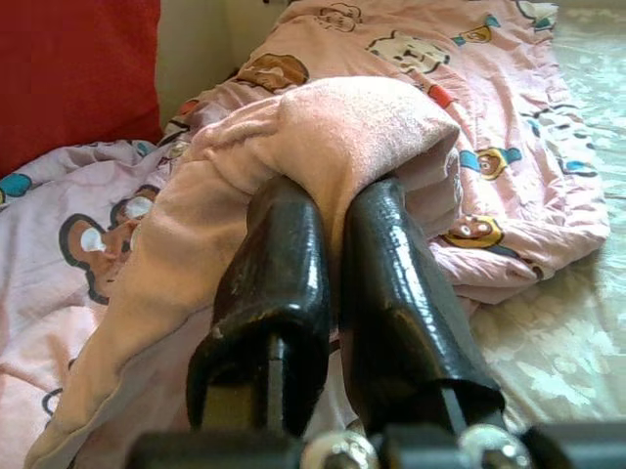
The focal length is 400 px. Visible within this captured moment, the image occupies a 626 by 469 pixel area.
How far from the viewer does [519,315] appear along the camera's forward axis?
45.2cm

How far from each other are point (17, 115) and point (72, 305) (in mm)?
257

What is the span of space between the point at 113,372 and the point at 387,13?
3.745ft

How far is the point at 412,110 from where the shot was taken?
0.293 ft

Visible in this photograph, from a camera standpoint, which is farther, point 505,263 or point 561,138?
point 561,138

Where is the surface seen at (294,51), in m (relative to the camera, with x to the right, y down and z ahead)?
(-0.034, -0.420, 0.909)

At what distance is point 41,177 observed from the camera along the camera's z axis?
54.0 cm

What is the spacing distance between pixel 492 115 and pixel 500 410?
752 mm

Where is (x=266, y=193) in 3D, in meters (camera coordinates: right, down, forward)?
(-0.009, -0.008, 0.086)

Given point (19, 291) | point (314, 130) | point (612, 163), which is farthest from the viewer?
point (612, 163)

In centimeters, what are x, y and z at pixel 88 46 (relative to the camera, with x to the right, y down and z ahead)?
(-29.8, -25.0, 52.5)

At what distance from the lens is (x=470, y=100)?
75.2cm

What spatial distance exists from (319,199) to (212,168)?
40mm

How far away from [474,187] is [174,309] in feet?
1.753

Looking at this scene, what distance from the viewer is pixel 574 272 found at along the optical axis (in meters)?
0.495

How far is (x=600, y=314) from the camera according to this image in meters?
0.454

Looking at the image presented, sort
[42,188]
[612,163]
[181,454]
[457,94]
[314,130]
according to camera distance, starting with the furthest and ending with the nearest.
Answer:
[457,94], [612,163], [42,188], [314,130], [181,454]

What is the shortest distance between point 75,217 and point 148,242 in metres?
0.457

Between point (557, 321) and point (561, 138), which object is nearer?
point (557, 321)

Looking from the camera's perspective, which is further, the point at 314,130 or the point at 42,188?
the point at 42,188

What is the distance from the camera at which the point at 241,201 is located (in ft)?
0.335

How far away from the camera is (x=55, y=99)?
525 mm

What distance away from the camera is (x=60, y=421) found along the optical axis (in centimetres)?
14.6
